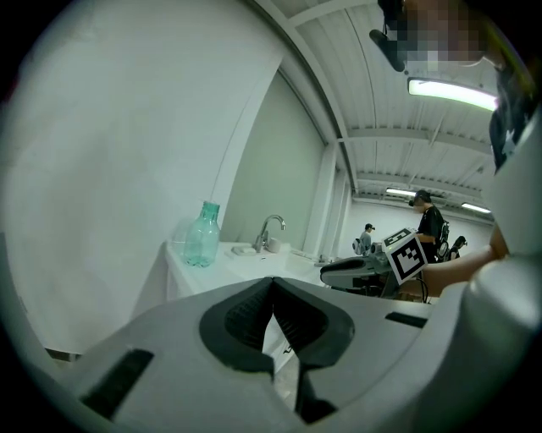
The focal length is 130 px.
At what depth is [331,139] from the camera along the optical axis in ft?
6.351

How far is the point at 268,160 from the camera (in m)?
1.041

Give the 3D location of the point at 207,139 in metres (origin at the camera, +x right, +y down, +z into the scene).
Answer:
(-0.290, -0.350, 0.497)

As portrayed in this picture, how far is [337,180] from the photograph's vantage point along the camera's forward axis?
286.6cm

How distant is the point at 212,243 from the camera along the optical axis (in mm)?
459

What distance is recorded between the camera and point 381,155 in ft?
7.083

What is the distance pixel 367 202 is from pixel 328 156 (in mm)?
2686

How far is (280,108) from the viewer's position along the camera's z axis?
3.389 ft

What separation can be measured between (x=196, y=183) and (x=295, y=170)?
1.153 metres

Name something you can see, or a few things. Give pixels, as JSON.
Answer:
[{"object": "ceiling strip light", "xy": [454, 90]}]

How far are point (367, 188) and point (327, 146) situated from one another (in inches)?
100.07

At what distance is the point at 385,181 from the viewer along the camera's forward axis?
273.3 cm

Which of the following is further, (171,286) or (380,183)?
(380,183)

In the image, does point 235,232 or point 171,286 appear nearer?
point 171,286

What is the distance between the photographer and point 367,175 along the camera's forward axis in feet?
9.883

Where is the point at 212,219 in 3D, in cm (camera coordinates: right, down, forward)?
(-22.1, 1.2, 45.7)

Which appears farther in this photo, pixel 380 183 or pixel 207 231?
pixel 380 183

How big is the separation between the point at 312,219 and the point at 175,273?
1.959 meters
